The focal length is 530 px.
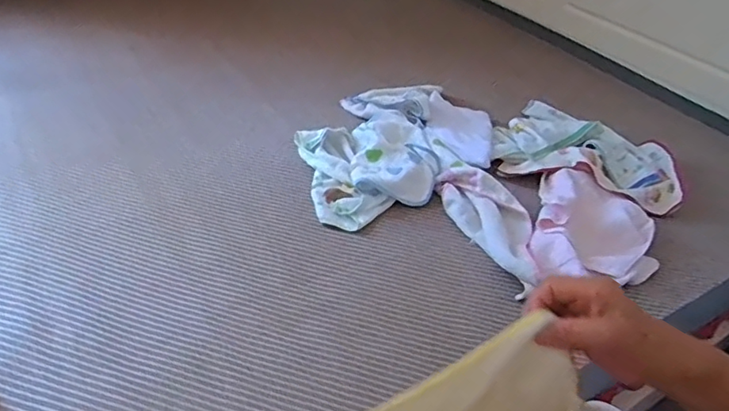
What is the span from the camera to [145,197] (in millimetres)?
979

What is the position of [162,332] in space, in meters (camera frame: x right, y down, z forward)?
(-0.286, 0.179, 0.750)

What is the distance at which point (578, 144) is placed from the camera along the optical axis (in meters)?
1.162

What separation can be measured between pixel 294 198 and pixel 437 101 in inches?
17.39

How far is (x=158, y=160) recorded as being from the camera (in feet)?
3.496

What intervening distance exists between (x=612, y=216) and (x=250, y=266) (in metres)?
0.651

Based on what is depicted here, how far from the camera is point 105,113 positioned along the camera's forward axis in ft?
3.725

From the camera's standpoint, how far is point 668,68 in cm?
143.6

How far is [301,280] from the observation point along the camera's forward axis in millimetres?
833

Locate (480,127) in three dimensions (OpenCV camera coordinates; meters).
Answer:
(0.255, -0.172, 1.180)

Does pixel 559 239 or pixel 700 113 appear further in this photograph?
pixel 700 113

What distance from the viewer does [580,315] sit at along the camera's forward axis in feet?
1.467

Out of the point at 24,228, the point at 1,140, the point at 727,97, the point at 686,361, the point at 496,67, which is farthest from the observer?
the point at 496,67

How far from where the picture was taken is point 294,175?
40.66 inches

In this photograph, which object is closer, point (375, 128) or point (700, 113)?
point (375, 128)

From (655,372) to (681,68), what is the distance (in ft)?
4.115

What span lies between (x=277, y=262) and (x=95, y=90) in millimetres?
663

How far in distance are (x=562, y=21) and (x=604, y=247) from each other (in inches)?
39.13

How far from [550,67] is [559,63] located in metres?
0.029

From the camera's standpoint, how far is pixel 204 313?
781mm

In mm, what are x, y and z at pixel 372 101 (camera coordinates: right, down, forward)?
(17, -236, 1211)

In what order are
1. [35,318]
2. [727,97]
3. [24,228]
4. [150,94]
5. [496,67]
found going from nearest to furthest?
[35,318] < [24,228] < [150,94] < [727,97] < [496,67]

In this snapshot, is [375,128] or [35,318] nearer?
[35,318]
